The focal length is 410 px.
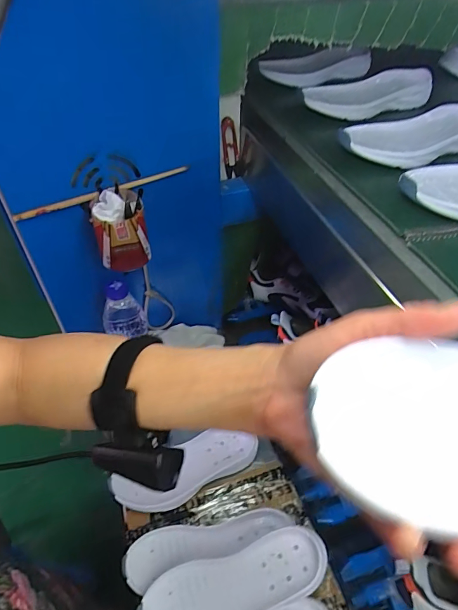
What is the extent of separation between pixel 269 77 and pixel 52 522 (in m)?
1.296

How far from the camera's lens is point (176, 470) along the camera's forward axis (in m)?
0.307

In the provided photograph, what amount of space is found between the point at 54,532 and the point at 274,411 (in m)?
1.256

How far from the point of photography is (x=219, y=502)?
22.89 inches

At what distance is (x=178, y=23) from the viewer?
34.6 centimetres

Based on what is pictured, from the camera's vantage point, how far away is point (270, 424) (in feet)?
0.784

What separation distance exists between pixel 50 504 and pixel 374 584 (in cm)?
103.0

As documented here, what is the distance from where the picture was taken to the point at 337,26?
529 millimetres

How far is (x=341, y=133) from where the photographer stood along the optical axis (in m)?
0.505

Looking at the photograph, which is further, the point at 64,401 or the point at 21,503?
the point at 21,503

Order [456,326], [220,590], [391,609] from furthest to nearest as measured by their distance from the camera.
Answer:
[391,609] → [220,590] → [456,326]

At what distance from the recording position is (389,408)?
7.62 inches

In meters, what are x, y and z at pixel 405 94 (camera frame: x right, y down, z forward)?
(0.261, -0.312, 0.599)

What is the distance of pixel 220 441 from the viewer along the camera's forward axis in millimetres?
624

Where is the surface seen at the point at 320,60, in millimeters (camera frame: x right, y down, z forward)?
(149, -399, 661)

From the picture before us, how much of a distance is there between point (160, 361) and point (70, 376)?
71 millimetres

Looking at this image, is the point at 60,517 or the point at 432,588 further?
the point at 60,517

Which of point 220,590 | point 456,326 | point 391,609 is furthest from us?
point 391,609

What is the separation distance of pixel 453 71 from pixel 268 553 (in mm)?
824

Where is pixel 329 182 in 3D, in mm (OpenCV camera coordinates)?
(117, -143, 473)

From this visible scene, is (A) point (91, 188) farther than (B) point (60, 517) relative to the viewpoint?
No

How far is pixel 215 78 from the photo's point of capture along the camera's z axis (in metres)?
0.479

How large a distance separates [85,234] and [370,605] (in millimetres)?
628
